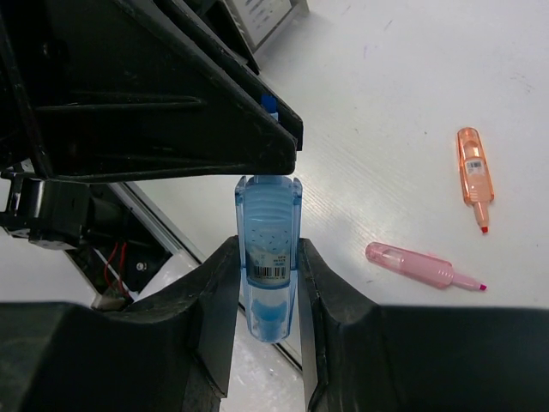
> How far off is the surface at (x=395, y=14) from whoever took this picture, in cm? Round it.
43 cm
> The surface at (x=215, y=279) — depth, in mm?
96 mm
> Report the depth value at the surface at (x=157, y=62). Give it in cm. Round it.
10 cm
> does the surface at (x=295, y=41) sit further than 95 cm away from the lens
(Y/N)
N
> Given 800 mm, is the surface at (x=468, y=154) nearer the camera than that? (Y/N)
Y
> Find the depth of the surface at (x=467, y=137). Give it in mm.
356 mm
